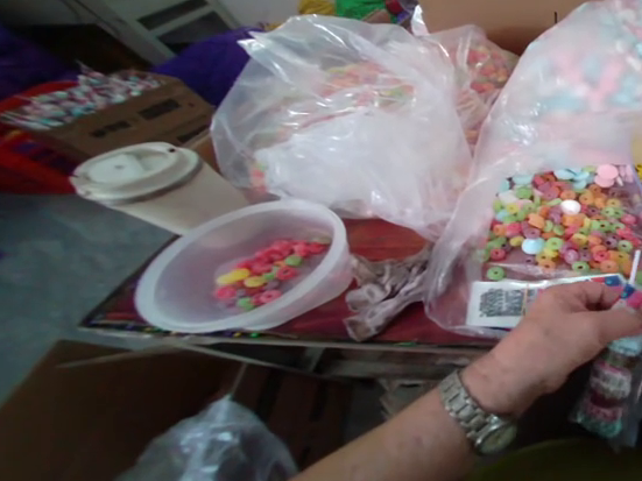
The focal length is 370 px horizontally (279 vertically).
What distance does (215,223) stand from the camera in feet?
1.61

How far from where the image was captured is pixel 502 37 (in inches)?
22.03

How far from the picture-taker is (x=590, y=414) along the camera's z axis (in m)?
0.24

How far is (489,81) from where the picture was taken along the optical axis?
0.49 meters

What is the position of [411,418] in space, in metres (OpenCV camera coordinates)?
(0.049, 0.135, 0.252)

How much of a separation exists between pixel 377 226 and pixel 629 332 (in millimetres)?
327

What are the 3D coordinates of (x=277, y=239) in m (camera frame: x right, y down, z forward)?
(-0.044, -0.003, 0.531)

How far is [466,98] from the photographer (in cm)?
43.3

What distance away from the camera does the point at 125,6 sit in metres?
2.21

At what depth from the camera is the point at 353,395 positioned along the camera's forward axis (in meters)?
1.02

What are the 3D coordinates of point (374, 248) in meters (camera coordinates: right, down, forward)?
(0.049, 0.014, 0.469)

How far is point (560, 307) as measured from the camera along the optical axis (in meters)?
0.23

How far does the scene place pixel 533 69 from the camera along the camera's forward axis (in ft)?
1.14
